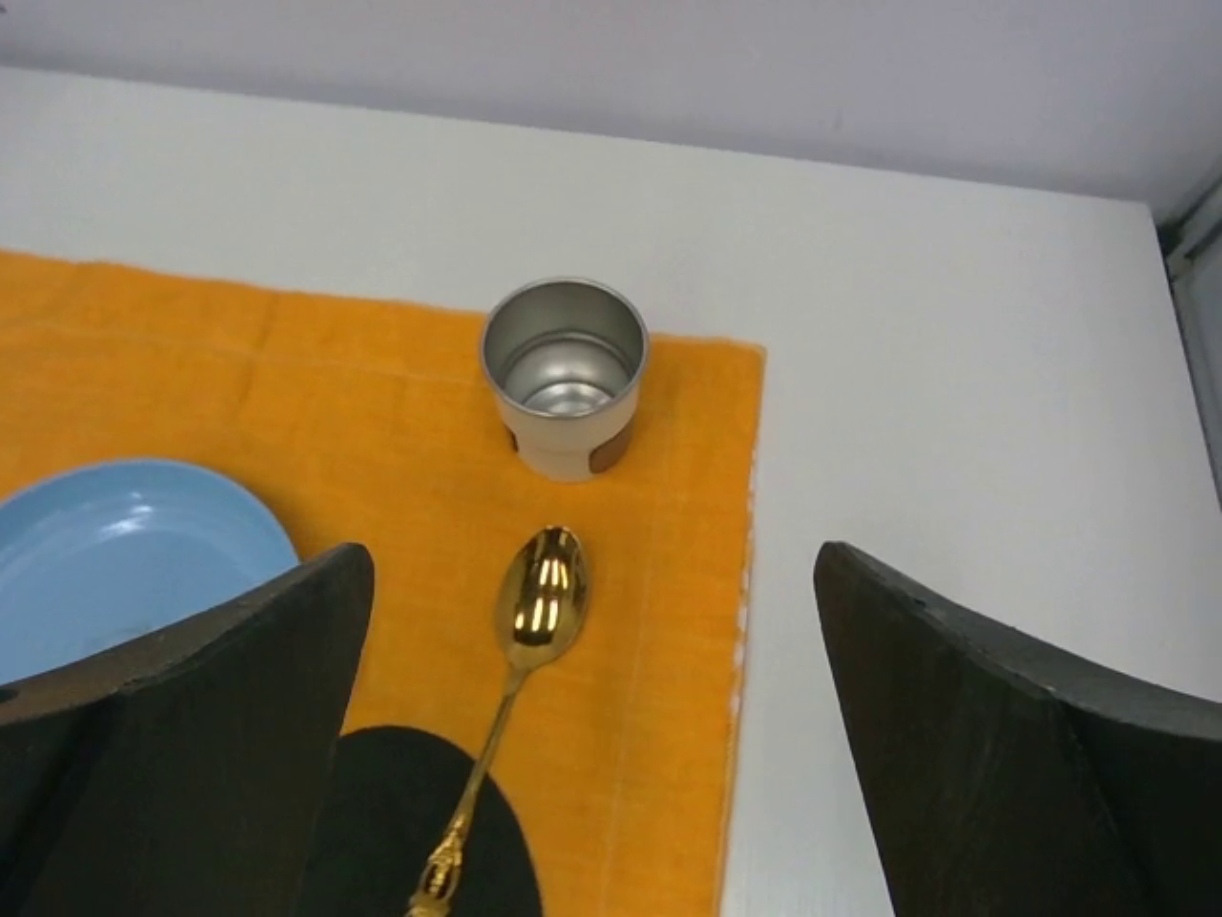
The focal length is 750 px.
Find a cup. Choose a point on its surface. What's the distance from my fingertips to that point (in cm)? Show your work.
Where the fingertips would meet: pixel (592, 566), depth ≈ 14.9 cm
Cup: pixel (566, 342), depth ≈ 38.9 cm
Forward = object depth - fingertip depth = 38.9 - 14.9 = 24.0 cm
Right of the fingertips ≈ -2.0 cm
Down from the fingertips ≈ -8.4 cm
Straight-line distance = √(forward² + right² + down²) = √(24.0² + (-2.0)² + (-8.4)²) = 25.5 cm
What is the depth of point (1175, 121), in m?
0.463
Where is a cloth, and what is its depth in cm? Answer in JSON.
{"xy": [350, 409], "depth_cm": 41.9}
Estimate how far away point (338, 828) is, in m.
0.320
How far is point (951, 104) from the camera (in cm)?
47.7
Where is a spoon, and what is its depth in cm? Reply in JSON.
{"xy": [545, 597], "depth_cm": 34.6}
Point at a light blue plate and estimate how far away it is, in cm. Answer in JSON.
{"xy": [117, 549], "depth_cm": 37.3}
